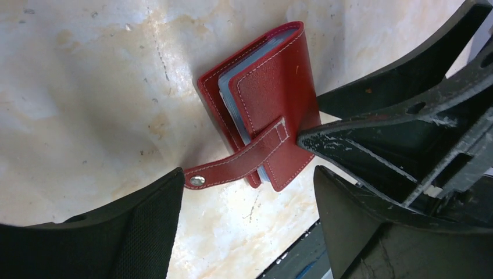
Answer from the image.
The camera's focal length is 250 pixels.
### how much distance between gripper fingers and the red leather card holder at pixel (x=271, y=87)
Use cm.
5.3 cm

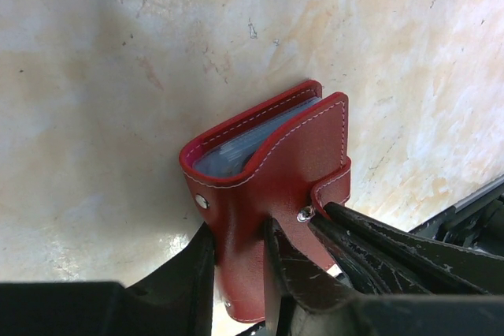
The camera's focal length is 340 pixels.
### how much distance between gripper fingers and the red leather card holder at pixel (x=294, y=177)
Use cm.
3.2 cm

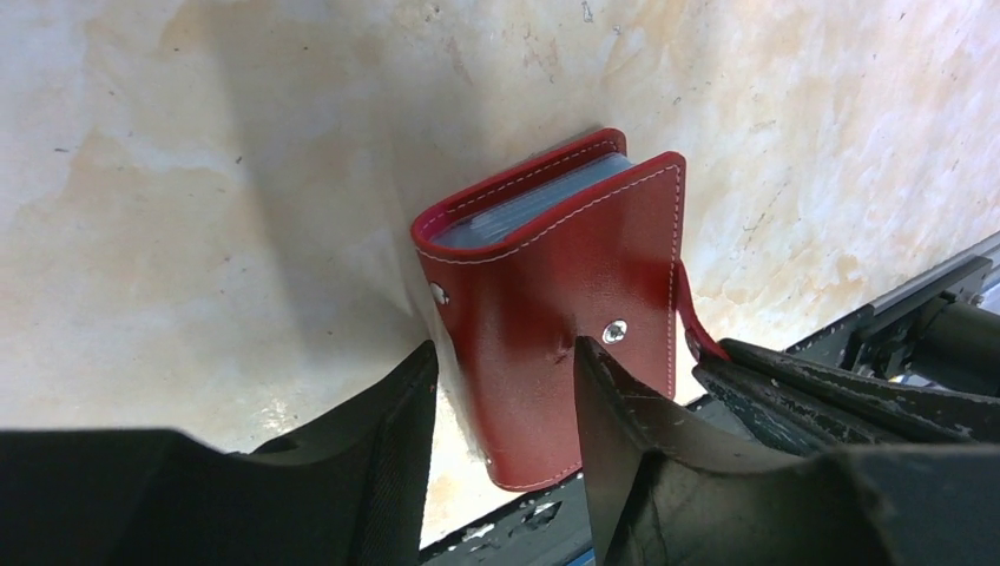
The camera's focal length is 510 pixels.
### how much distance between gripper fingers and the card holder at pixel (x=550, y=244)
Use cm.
3.9 cm

